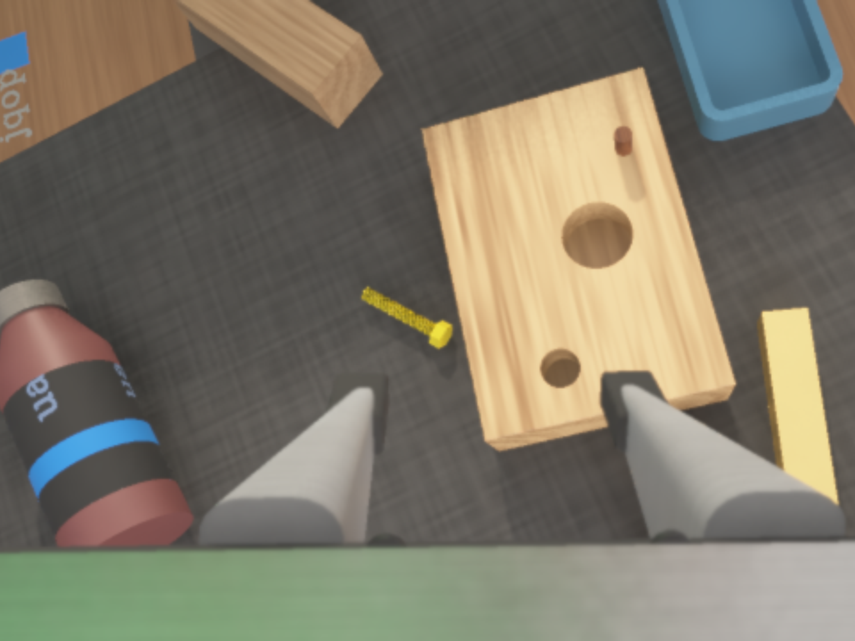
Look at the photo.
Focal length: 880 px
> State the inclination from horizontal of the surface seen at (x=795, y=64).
0°
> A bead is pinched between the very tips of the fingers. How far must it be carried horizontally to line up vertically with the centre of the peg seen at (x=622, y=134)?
0.12 m
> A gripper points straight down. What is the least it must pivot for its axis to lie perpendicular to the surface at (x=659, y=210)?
0°
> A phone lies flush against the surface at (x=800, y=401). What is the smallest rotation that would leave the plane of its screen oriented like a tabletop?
0°
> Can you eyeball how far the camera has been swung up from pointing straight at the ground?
20°
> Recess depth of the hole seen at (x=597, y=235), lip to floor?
0.02 m
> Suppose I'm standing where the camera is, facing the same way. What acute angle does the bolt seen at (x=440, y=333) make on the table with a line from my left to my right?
31°
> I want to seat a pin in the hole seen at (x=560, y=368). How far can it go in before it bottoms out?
0.02 m
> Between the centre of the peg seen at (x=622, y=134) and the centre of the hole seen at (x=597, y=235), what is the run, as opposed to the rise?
0.04 m
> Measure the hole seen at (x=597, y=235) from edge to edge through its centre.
0.03 m
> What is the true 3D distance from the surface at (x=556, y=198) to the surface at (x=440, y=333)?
0.07 m
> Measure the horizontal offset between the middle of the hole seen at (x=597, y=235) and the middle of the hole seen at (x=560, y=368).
0.05 m
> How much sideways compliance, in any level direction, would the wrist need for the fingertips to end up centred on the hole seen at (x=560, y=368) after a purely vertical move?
0.03 m
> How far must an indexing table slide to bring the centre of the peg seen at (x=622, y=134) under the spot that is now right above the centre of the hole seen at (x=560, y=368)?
0.09 m
